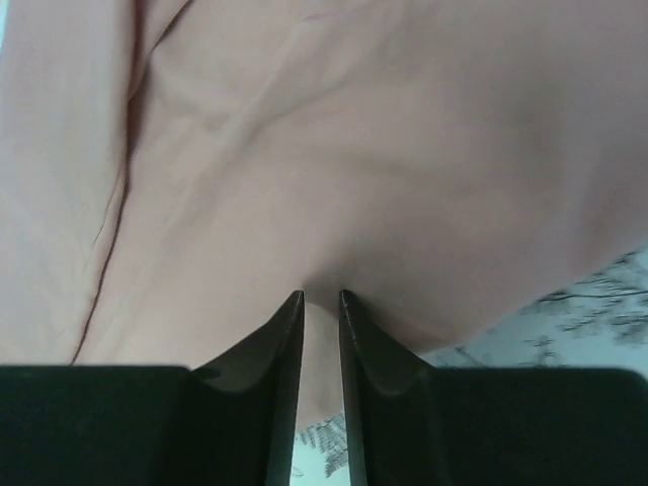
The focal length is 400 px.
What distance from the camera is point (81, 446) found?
3.0cm

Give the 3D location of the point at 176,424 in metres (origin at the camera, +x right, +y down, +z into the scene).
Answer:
(-0.012, 0.014, 0.032)

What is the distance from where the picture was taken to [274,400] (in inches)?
2.44

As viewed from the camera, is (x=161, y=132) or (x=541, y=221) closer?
(x=541, y=221)

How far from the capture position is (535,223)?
11.2cm

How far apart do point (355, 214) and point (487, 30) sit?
66mm

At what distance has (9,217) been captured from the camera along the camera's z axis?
0.863 feet

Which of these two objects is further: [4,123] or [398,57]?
[4,123]

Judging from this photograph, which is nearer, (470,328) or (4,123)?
(470,328)

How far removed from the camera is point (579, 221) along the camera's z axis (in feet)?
0.351

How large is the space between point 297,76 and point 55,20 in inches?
5.30

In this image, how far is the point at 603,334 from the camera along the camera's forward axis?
0.113 m

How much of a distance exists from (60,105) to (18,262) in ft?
0.446

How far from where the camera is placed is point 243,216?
0.537 feet

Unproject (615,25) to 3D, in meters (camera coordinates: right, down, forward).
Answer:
(0.069, -0.052, 0.093)

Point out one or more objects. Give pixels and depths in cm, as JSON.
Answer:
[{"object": "pink fabric", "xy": [322, 335], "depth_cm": 16.2}]

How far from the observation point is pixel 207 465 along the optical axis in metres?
0.040

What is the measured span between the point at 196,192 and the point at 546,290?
0.452ft
